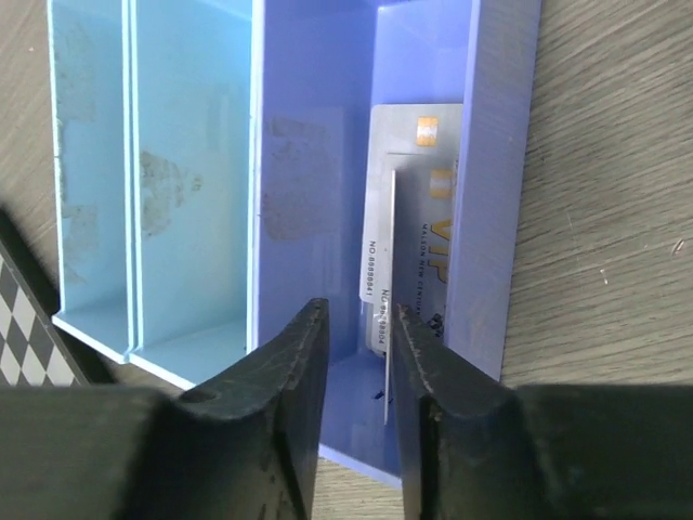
**Please report the distance between the lens and the surface at column 551, row 189. Use meters. Tell me briefly.**
0.17 meters.

**Depth difference? the surface at column 114, row 33 vs. the surface at column 425, row 105. Use meters. Tell me briefly.**
Roughly 0.06 meters.

**Estimate how far the surface at column 114, row 33 lies from the surface at column 645, row 205 in the physical scene. Use meters. Tell me briefly.**
The distance is about 0.26 meters.

**Is the surface at column 266, row 195 in front of the surface at column 85, row 150, as seen from the camera? (yes/no)**
Yes.

